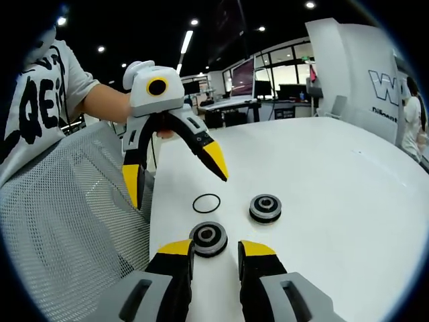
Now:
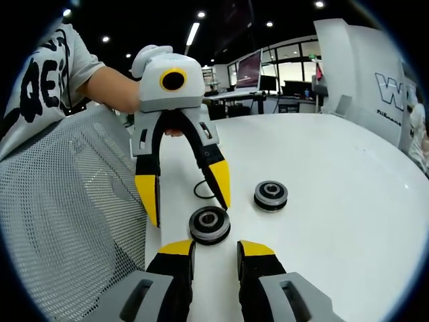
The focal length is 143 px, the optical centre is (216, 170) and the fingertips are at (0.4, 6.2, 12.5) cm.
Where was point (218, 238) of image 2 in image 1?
[216, 251]
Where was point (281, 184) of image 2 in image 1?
[275, 197]
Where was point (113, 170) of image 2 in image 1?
[112, 184]
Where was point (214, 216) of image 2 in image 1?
[211, 231]
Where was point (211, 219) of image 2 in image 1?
[209, 234]
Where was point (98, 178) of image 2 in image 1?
[99, 191]
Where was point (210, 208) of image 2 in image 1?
[207, 223]
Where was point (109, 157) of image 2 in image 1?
[108, 171]
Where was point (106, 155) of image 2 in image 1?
[106, 169]
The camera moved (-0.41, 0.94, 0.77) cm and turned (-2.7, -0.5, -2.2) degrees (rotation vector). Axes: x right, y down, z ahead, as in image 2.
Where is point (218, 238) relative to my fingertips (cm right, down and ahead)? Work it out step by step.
In image 1: (216, 251)
Lens distortion: too large to triangulate
Estimated depth ≈ 12.6 cm
Right of the camera ≈ 0.2 cm
Down from the camera ≈ 6.5 cm
From the fingertips = (right, down, depth) - fingertips = (0.2, 6.5, 12.6) - (0.4, 6.2, 12.5) = (-0.2, 0.3, 0.1) cm
Between the fingers? yes
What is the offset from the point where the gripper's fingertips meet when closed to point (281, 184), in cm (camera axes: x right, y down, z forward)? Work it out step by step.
In image 1: (275, 197)
Lens distortion: small
Without the rotation = (275, 197) rotated by (2.7, 0.5, 2.2) degrees = (275, 192)
Disparity in y = 192 - 184 = 8 px, too small to triangulate
Estimated depth ≈ 16.4 cm
Right of the camera ≈ 8.2 cm
Down from the camera ≈ 1.8 cm
From the fingertips = (right, down, depth) - fingertips = (8.2, 1.8, 16.4) - (0.4, 6.2, 12.5) = (7.8, -4.4, 3.9) cm
Between the fingers? no
